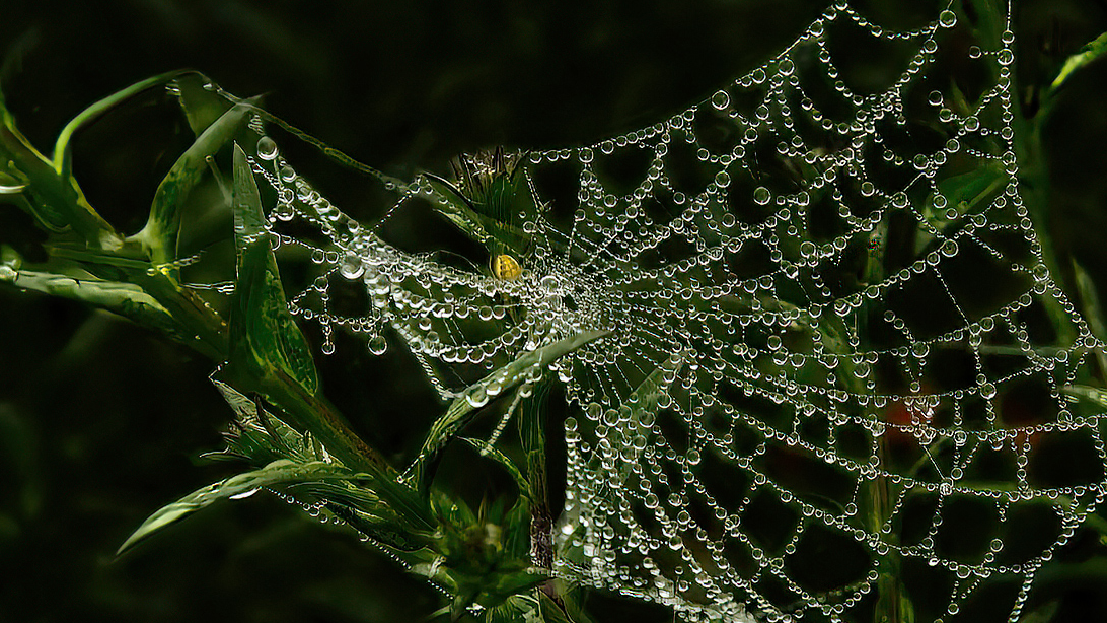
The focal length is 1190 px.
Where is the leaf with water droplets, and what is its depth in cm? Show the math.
Position in the image: (262, 292)
Edge pixels: (235, 144), (278, 371)
Apparent size = sqrt((278 - 235)^2 + (371 - 144)^2) = 231 px
True size: about 2.4 cm
Depth = focal length * true size / apparent size = 1190 * 2.4 / 231 = 12.4 cm
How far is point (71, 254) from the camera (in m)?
0.12
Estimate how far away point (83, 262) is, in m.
0.12
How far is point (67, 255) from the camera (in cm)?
12.2
